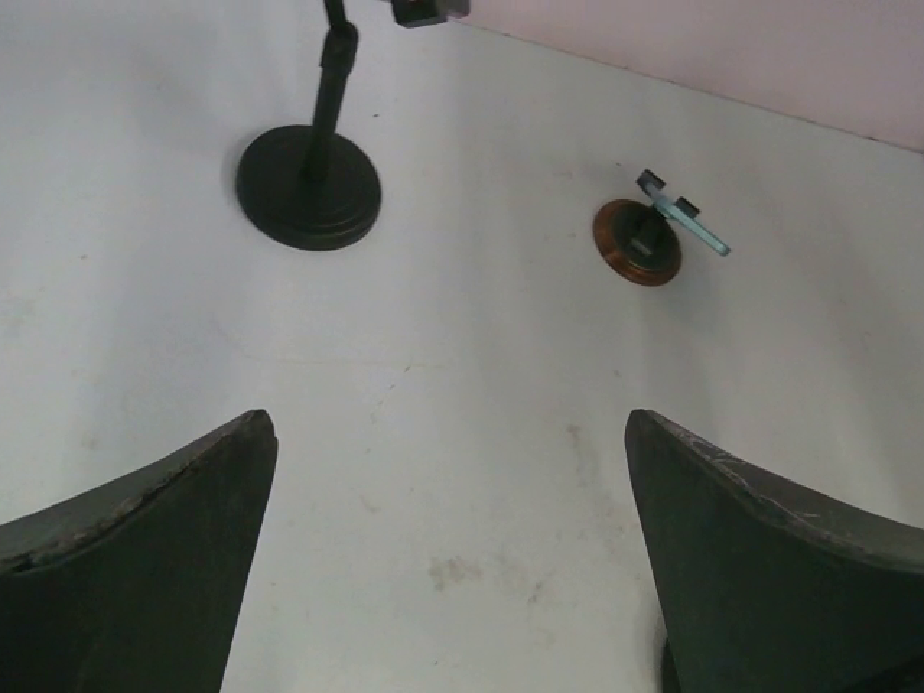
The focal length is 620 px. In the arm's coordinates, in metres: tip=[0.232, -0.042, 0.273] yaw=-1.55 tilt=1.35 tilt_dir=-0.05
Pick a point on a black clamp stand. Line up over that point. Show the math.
Black clamp stand: at (306, 173)
Spot straight below the gripper: (312, 562)
Offset right in the picture ≈ -0.034 m
Offset up in the picture ≈ 0.279 m
Picture right, in the arm's axes = (cos(yaw), sin(yaw)) = (cos(-1.55), sin(-1.55)) = (0.021, -1.000)
Picture up, in the arm's axes = (-sin(yaw), cos(yaw)) = (1.000, 0.021)
Move = offset right × picture right + offset up × picture up = -0.034 × (0.021, -1.000) + 0.279 × (1.000, 0.021) = (0.278, 0.040) m
New position = tip + move = (0.232, -0.042) + (0.278, 0.040) = (0.510, -0.002) m
Length of the move = √(0.278² + 0.040²) = 0.281 m
Lined up to begin with (within 0.02 m)? 0.281 ≥ 0.02, so no
